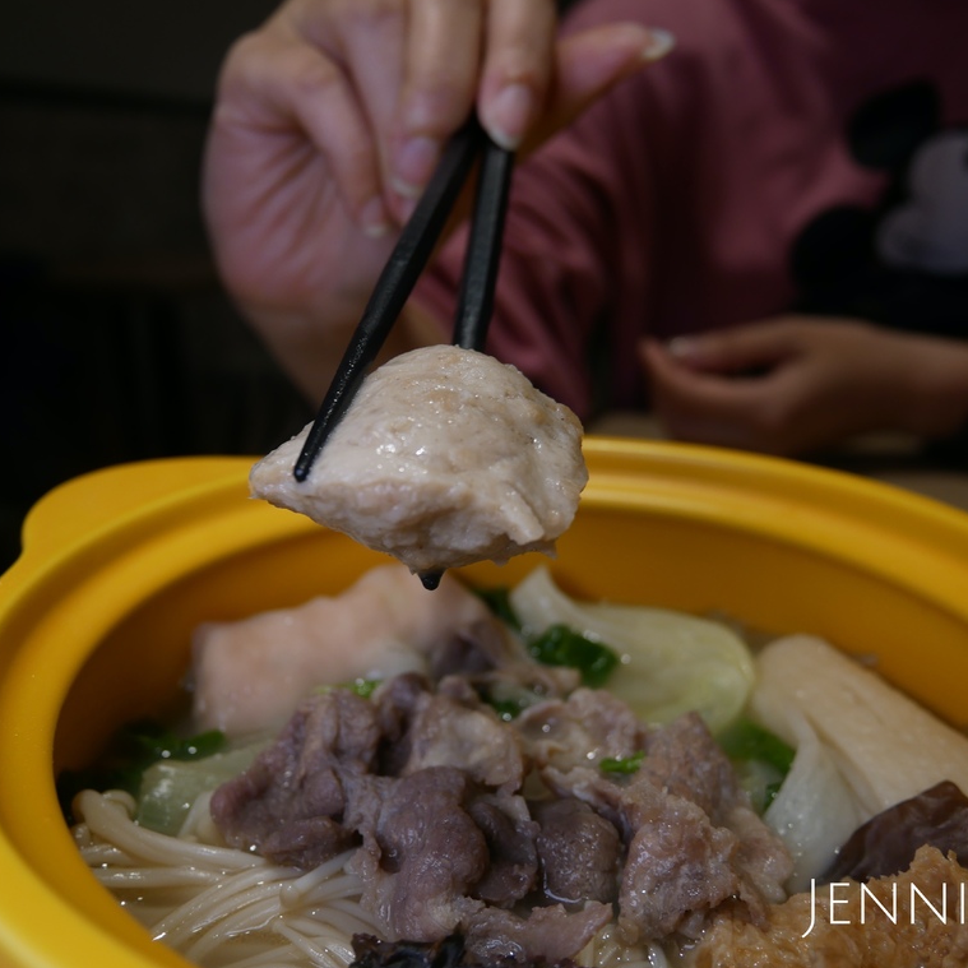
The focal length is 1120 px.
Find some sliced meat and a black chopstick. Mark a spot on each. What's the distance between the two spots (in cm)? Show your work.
Sliced meat: pixel (301, 783), depth ≈ 22.3 cm
Black chopstick: pixel (410, 271), depth ≈ 20.9 cm
Offset in the image plane ≈ 10.1 cm
Depth offset = 22.3 - 20.9 = 1.4 cm
Distance = √(offset in the image plane² + depth offset²) = √(10.1² + 1.4²) = 10.2 cm
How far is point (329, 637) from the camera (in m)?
0.259
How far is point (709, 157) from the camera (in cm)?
49.2
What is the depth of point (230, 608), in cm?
26.4
